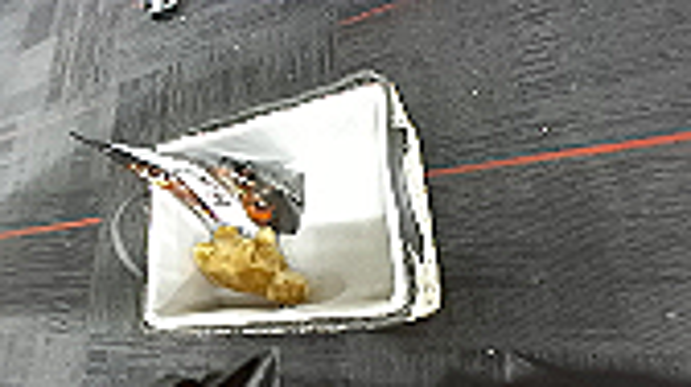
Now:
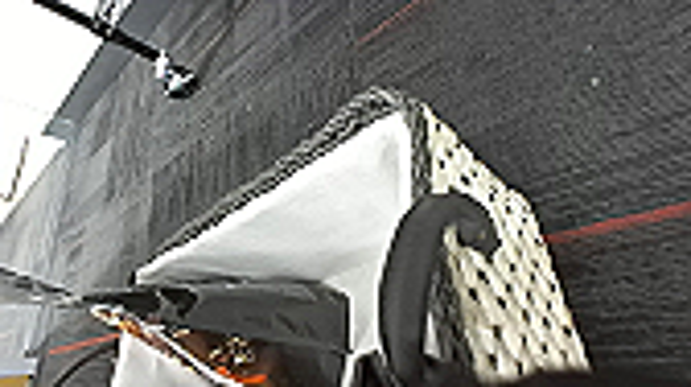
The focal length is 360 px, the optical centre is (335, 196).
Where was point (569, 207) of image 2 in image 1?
[447, 157]
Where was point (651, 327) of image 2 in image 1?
[470, 217]
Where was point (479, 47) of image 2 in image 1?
[420, 53]
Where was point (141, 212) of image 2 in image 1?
[103, 117]
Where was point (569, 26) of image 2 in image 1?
[470, 56]
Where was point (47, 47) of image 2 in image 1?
out of view
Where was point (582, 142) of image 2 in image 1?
[461, 123]
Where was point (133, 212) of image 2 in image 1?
[90, 116]
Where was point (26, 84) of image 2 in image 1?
out of view
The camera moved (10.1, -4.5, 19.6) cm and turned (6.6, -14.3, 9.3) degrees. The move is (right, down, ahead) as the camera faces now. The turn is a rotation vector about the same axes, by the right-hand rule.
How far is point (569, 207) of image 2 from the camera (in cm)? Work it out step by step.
Same point in image 1: (447, 157)
Lens distortion: small
Corrected for the turn = (447, 157) rotated by (-6.6, 14.3, -9.3) degrees = (549, 169)
Disparity in y = 169 - 207 = -38 px
Pixels from centre = 169 - 196 = -27 px
Depth = (focal length × move down - pixels from centre × move ahead) / disparity = (360 × (-4.5) - (-27) × 19.6) / (-38) = (-1620 - (-529.2)) / (-38) = -1090.8 / (-38) = 28.7 cm
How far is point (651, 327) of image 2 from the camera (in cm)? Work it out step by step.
Same point in image 1: (470, 217)
Lens distortion: small
Corrected for the turn = (470, 217) rotated by (-6.6, 14.3, -9.3) degrees = (593, 231)
Disparity in y = 231 - 327 = -96 px
Pixels from centre = 231 - 196 = 35 px
Depth = (focal length × move down - pixels from centre × move ahead) / disparity = (360 × (-4.5) - 35 × 19.6) / (-96) = (-1620 - 686) / (-96) = -2306 / (-96) = 24.0 cm
